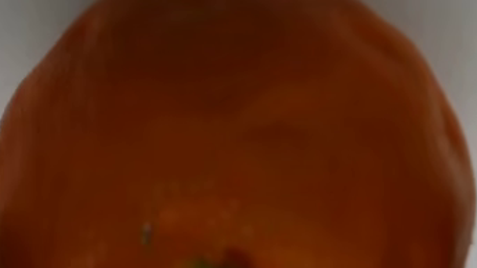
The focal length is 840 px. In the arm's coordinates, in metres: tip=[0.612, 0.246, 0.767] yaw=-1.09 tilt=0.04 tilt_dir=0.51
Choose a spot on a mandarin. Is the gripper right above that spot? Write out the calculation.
Mandarin: pixel (232, 167)
Where the gripper would land: (232, 233)
Error right in the picture: about -0.001 m
Error up in the picture: about 0.018 m
Picture right, in the arm's axes = (cos(yaw), sin(yaw)) = (cos(-1.09), sin(-1.09)) = (0.462, -0.887)
Picture up, in the arm's axes = (-sin(yaw), cos(yaw)) = (0.887, 0.462)
Move = error right * picture right + error up * picture up = -0.001 * (0.462, -0.887) + 0.018 * (0.887, 0.462) = (0.016, 0.009) m
Goal = tip + move = (0.612, 0.246) + (0.016, 0.009) = (0.628, 0.255) m
Length of the move = sqrt(0.016^2 + 0.009^2) = 0.018 m
Lined up (within 0.02 m)? 0.018 < 0.02, so yes
